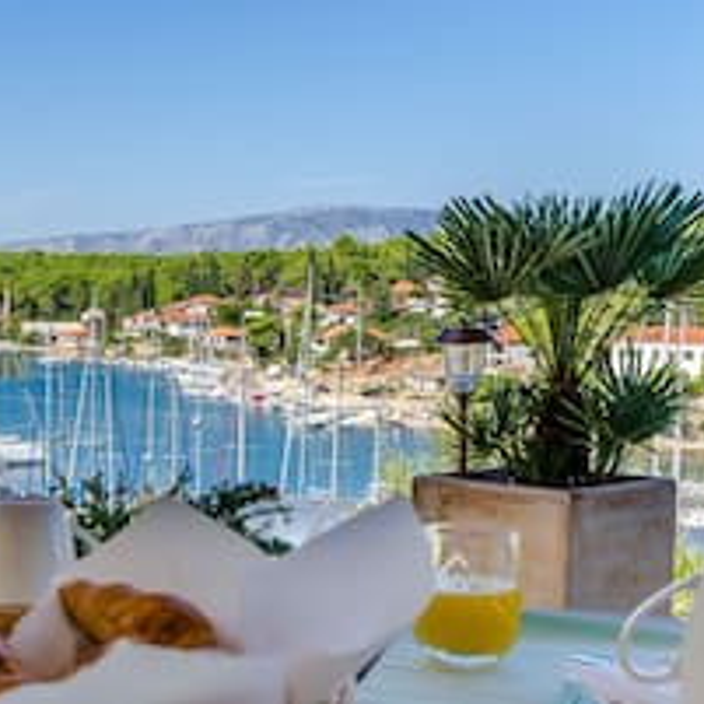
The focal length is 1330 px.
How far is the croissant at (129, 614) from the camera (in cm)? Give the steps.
Endpoints: (63, 611), (214, 625)
Actual size ≈ 7.4 cm
Size in the image = √((214 − 63)² + (625 − 611)²) = 152 px
Depth = focal length × actual size / size in the image = 1330 × 7.4 / 152 = 64.8 cm
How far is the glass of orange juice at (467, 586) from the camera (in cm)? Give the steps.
Endpoints: (467, 524), (467, 667)
Actual size ≈ 12.6 cm
Size in the image = 667 − 524 = 143 px
Depth = focal length × actual size / size in the image = 1330 × 12.6 / 143 = 117.2 cm
